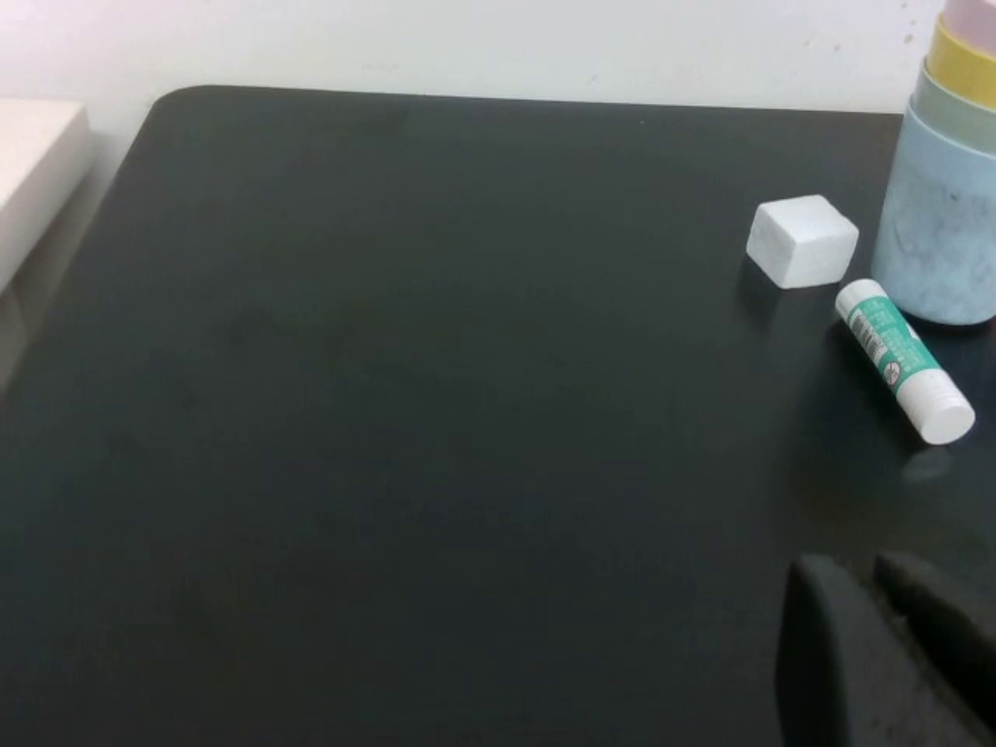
### If this picture were rotated 90 degrees clockwise, which of the yellow cup at (x=962, y=69) or the light blue cup at (x=936, y=249) would be further left?
the light blue cup

### Which edge of the image, left or right, should be trimmed inward to remove the white cube at (x=800, y=241) while keeping the yellow cup at (x=962, y=69)?
left

### Coming at the white cube at (x=800, y=241) from the same side as the pale pink cup at (x=962, y=27): is that the left or right in the camera image?
right

